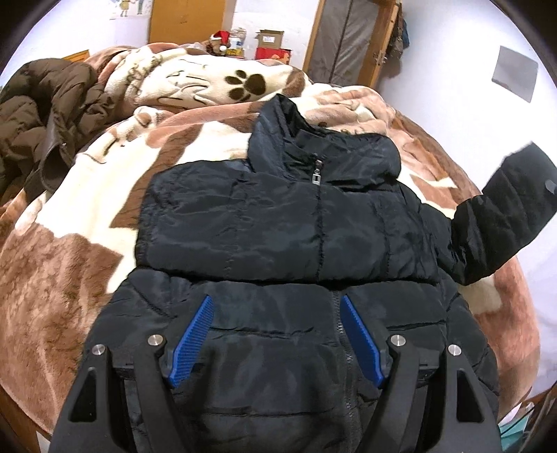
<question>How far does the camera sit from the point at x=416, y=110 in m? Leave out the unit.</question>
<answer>1.445</answer>
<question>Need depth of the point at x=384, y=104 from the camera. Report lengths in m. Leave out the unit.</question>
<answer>0.677</answer>
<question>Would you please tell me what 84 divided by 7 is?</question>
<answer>It is 12.</answer>
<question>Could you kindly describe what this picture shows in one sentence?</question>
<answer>A black quilted jacket is spread out on a patterned blanket in a room, with two blue gripper fingers reaching in from the bottom of the view.</answer>
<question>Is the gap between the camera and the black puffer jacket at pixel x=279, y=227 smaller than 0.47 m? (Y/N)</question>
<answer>Y</answer>
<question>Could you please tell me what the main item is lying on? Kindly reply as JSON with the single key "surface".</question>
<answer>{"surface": "a soft brown and cream patterned blanket"}</answer>
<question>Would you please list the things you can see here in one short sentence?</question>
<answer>I can see a black padded jacket, a brown and cream blanket with a paw print, two blue gripper fingers, and some items in the background.</answer>
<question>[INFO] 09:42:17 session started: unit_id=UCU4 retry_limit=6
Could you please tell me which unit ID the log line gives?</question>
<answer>UCU4</answer>
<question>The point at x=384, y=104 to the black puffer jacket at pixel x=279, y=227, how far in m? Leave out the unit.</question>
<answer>0.838</answer>
